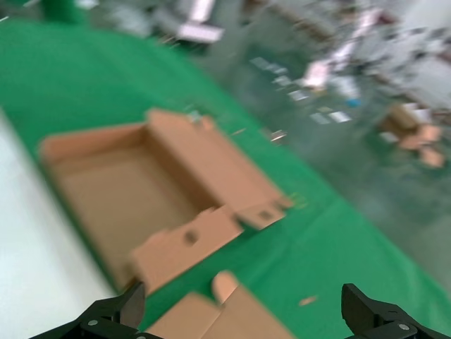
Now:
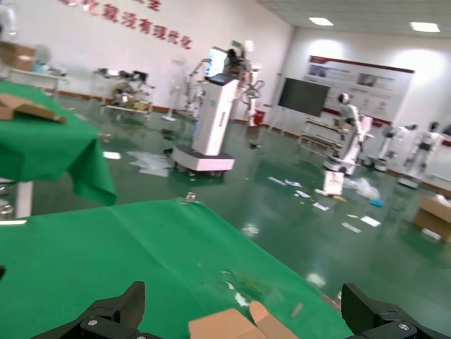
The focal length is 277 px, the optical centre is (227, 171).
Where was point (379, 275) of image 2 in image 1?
[331, 160]
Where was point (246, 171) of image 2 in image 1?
[234, 49]
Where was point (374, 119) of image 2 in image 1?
[384, 13]
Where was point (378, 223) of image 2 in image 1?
[346, 120]
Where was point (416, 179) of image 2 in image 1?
[401, 88]
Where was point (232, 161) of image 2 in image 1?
[222, 31]
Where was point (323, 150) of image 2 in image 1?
[318, 41]
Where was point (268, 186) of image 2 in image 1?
[253, 67]
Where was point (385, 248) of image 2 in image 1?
[345, 141]
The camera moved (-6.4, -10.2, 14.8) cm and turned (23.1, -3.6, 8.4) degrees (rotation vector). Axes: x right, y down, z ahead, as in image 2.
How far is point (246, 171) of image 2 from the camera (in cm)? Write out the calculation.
Match in image 1: (234, 49)
Lens distortion: small
Corrected for the turn = (234, 49) rotated by (-23.1, 3.6, -8.4) degrees = (242, 166)
Shift in y = 166 - 171 = -5 px, too small to triangulate
Estimated depth ≈ 395.4 cm
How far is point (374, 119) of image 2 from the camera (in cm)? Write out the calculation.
Match in image 1: (384, 13)
Lens distortion: small
Corrected for the turn = (384, 13) rotated by (-23.1, 3.6, -8.4) degrees = (369, 117)
Shift in x = 369 - 374 = -5 px, too small to triangulate
Estimated depth ≈ 614.2 cm
